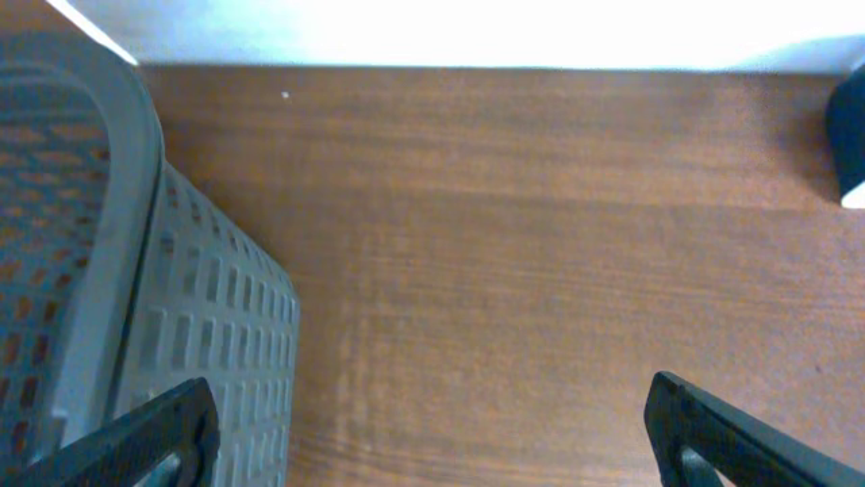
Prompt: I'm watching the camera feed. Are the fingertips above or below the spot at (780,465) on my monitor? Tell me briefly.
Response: In the photo, the fingertips are above the spot at (780,465).

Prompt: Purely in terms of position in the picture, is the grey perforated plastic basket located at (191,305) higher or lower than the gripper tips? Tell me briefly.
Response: In the picture, the grey perforated plastic basket located at (191,305) appears higher than the gripper tips.

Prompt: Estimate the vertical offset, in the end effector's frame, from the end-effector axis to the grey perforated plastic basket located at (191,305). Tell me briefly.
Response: You'd move 57 millimeters down.

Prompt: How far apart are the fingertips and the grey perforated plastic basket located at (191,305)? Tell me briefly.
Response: 185 millimeters.

